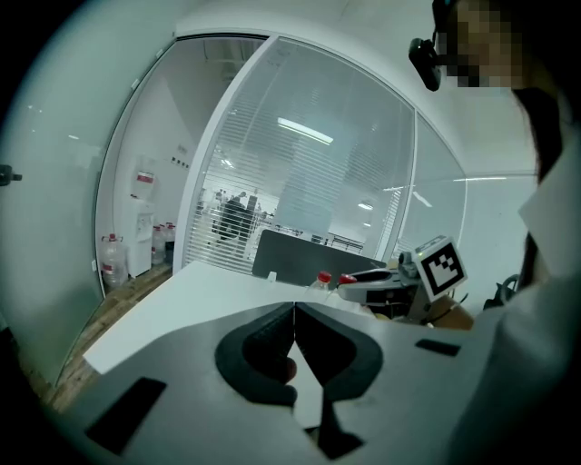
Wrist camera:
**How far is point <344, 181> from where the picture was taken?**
73 cm

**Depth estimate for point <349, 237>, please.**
79 cm

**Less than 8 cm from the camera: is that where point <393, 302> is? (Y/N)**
N

